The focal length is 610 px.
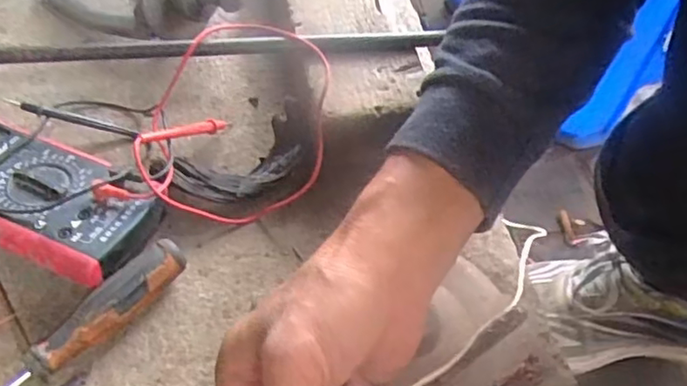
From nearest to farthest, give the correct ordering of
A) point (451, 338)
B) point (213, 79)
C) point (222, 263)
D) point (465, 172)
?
point (465, 172)
point (451, 338)
point (222, 263)
point (213, 79)

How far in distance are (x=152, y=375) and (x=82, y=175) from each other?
5.96 inches

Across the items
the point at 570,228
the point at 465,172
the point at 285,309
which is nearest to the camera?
the point at 285,309

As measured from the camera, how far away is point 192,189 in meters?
0.44

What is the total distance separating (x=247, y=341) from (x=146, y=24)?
14.19 inches

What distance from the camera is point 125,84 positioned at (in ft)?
1.78

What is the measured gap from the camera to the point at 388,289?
28.2 centimetres

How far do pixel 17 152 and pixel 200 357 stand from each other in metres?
0.21

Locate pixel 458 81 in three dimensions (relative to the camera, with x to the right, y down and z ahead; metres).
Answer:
(0.059, -0.058, 0.316)

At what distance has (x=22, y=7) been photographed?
0.61m

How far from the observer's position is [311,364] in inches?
9.91

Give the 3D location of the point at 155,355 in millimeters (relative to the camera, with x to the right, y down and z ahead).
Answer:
(-120, 104, 388)

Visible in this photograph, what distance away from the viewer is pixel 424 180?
0.30 meters

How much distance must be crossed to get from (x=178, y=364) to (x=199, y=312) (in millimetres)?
37

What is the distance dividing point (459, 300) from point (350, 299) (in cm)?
16.4

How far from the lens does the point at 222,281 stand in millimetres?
425

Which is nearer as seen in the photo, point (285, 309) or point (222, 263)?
point (285, 309)

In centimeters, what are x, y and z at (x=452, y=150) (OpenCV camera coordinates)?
(5.4, -2.1, 30.8)

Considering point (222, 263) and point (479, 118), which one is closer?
point (479, 118)

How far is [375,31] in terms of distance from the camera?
501mm

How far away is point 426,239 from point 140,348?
207mm

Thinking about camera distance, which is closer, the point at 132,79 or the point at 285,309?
the point at 285,309

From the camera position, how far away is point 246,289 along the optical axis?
42.2 cm
